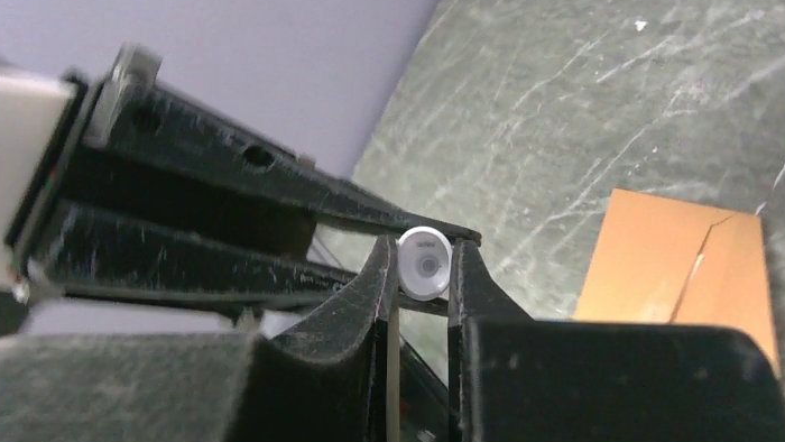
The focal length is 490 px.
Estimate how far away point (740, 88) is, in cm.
41.3
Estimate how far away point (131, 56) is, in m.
0.153
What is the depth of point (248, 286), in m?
0.152
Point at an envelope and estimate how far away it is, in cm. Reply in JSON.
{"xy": [677, 261], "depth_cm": 40.8}
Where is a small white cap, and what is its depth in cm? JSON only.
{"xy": [423, 242], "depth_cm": 14.8}
